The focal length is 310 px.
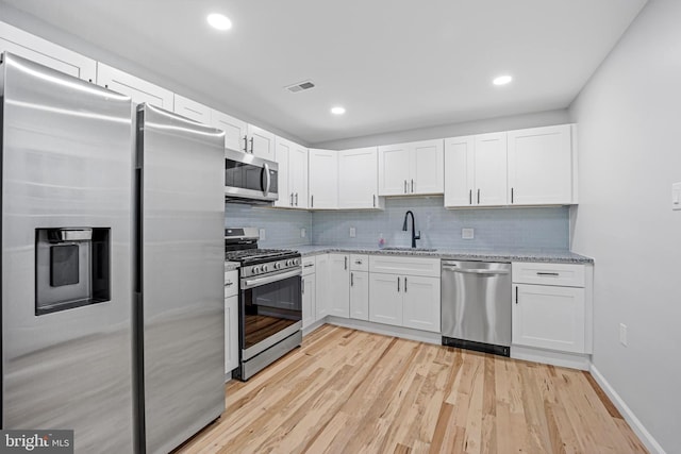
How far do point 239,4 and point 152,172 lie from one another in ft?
3.50

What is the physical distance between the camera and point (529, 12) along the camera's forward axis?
1.79 m

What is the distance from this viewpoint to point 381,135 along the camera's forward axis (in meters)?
4.18

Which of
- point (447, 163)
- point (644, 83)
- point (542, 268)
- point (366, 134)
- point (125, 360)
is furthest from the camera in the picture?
point (366, 134)

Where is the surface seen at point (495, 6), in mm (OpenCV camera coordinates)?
(876, -1246, 1740)

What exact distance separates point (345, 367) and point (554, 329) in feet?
6.08

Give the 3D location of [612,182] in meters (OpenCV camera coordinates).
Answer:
(1.90, -0.31, 2.15)

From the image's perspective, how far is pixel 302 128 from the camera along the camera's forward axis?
394 centimetres

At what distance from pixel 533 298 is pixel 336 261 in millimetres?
2005

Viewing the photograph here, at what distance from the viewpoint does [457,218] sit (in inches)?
147

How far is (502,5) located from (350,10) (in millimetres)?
856

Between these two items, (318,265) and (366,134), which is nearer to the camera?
(318,265)

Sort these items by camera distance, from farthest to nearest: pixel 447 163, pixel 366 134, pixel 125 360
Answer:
pixel 366 134
pixel 447 163
pixel 125 360

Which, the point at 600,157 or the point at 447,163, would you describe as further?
the point at 447,163

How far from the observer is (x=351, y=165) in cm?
399

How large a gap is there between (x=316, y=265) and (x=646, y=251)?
264 cm

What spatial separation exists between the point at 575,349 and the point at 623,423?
0.80 meters

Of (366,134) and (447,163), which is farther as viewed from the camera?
(366,134)

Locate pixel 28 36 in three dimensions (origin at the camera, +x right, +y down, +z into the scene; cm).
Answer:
(-161, -98, 159)

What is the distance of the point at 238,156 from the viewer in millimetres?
2617

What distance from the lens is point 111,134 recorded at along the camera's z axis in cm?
134

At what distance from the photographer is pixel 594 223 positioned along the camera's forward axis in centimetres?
250

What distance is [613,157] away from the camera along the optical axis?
2.14 metres
